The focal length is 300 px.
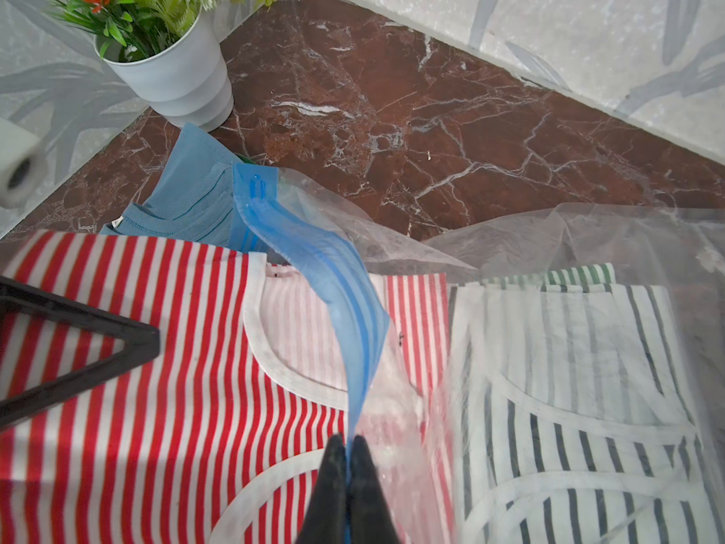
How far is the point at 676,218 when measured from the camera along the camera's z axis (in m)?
0.321

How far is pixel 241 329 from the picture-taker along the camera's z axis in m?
0.186

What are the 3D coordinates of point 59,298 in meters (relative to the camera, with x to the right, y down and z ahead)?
(-0.135, 0.011, 0.128)

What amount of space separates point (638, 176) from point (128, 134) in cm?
65.5

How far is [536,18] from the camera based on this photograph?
0.380m

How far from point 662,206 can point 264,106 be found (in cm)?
48.0

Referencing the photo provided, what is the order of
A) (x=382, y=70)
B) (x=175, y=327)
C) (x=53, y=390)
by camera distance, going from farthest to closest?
1. (x=382, y=70)
2. (x=175, y=327)
3. (x=53, y=390)

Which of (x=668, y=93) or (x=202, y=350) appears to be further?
(x=668, y=93)

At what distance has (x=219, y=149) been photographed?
35.7cm

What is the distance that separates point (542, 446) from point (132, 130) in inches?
24.31

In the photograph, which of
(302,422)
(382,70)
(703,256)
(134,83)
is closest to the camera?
(302,422)

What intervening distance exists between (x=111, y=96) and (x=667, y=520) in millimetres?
799

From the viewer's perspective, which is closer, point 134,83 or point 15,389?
point 15,389

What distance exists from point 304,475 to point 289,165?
1.053 feet

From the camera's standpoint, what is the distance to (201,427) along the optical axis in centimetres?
17.5

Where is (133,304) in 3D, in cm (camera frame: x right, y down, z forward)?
(-13.1, 1.7, 16.6)

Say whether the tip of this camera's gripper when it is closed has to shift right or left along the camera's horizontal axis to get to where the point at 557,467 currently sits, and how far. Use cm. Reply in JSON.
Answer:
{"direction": "right", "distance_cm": 15.3}

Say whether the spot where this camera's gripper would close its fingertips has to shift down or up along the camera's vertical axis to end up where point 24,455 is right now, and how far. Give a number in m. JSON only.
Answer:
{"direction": "down", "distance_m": 0.026}

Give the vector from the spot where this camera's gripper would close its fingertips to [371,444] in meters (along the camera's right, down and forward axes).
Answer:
(0.010, 0.057, 0.111)

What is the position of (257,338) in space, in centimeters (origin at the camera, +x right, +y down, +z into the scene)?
(-6.7, 3.9, 18.9)

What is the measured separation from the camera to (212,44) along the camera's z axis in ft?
1.165

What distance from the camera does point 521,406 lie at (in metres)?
0.255

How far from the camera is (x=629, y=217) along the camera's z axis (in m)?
0.325

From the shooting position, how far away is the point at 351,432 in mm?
92

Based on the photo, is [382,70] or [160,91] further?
[382,70]

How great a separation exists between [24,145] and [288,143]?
0.291m

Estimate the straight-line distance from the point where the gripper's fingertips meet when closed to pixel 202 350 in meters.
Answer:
0.118
